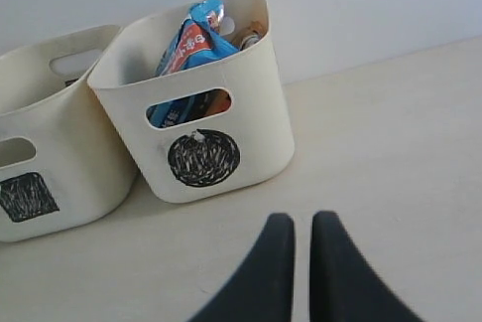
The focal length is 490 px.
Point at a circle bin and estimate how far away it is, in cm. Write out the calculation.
Position in the image: (263, 110)
Edge pixels: (114, 123), (278, 78)
Size in pixels = sqrt((278 - 114)**2 + (123 - 78)**2) = 170 px
Physical size ~ 15.6 cm
Depth = focal length * physical size / size in pixels = 490 * 15.6 / 170 = 45.0 cm
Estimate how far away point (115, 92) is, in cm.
42.2
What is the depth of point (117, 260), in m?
0.446
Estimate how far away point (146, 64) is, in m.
0.614
